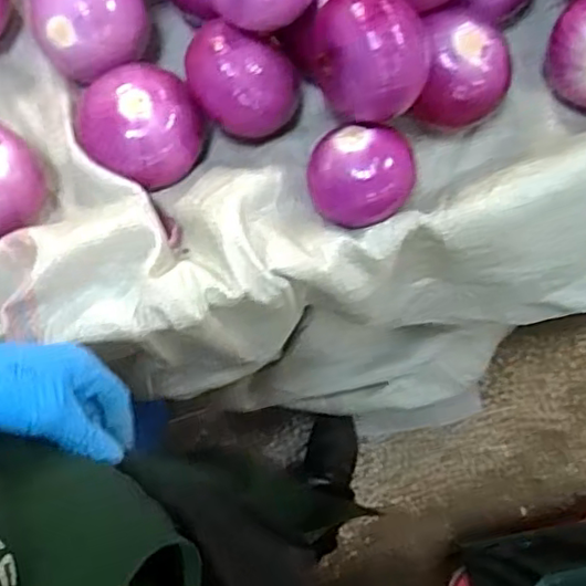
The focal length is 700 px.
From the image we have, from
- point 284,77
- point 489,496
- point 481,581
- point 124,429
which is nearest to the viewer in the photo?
point 124,429

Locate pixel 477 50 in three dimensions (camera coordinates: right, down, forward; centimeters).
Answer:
(12.5, -16.5, 49.4)

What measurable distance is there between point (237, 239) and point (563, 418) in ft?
3.591

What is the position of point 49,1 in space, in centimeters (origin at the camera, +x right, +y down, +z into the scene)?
(-17.8, -21.2, 51.3)

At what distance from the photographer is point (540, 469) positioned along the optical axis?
53.30 inches

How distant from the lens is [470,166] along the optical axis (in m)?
0.548

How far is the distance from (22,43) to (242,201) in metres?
0.243

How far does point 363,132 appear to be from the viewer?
1.593 feet

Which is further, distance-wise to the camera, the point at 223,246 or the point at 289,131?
the point at 289,131

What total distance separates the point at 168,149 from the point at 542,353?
1074 mm

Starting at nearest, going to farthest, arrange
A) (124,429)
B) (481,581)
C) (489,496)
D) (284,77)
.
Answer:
(124,429)
(284,77)
(481,581)
(489,496)

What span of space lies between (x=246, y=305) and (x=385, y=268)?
4.18 inches

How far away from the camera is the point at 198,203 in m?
0.504

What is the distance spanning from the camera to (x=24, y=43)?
0.577 metres

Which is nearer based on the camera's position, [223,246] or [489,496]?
[223,246]

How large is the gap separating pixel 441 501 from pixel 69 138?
1054 mm

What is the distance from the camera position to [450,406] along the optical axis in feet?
4.491

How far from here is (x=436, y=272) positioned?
0.590 meters

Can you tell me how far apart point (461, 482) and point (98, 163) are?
105.2 cm

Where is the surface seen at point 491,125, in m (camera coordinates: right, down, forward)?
(0.153, -0.129, 0.558)

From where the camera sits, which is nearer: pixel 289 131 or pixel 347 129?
pixel 347 129

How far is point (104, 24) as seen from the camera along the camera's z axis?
52.4 centimetres

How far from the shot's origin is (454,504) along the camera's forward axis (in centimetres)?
132.6
